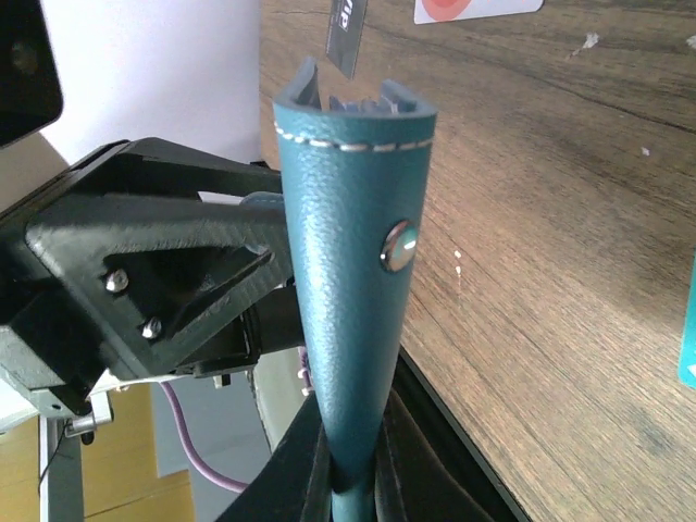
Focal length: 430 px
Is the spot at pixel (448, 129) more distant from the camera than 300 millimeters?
No.
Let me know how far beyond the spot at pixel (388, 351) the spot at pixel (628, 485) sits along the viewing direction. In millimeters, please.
By about 87 millimeters.
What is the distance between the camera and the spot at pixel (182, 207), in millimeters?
Looks like 127 millimeters.
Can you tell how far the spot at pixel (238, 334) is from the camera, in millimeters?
It's roughly 379 millimeters from the lens.
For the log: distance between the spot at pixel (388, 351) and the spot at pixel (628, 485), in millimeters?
Somewhere around 146 millimeters.
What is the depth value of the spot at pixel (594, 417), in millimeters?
Around 161 millimeters.
